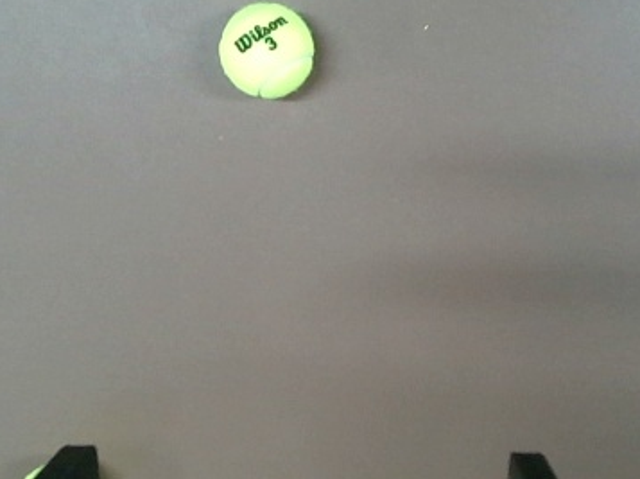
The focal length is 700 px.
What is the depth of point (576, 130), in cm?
55.9
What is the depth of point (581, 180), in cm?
56.7
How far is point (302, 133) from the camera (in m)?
0.558
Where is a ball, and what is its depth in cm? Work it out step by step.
Position in the image: (264, 45)
Edges: (266, 2), (266, 97)
Size in pixels = 97 - 2 = 95 px
Actual size ≈ 6.6 cm
Distance = focal length · actual size / size in pixels = 700 · 6.6 / 95 = 48.6 cm
